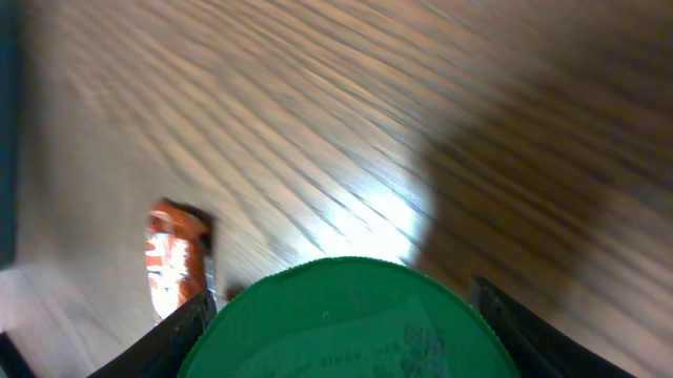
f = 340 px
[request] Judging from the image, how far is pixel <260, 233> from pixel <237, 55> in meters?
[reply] 0.095
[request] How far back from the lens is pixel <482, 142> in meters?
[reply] 0.126
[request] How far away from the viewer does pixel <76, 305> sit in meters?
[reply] 0.323
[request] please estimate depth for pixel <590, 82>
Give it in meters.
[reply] 0.107
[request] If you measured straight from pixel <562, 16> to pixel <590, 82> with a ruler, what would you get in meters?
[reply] 0.023
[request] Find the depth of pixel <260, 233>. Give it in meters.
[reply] 0.188
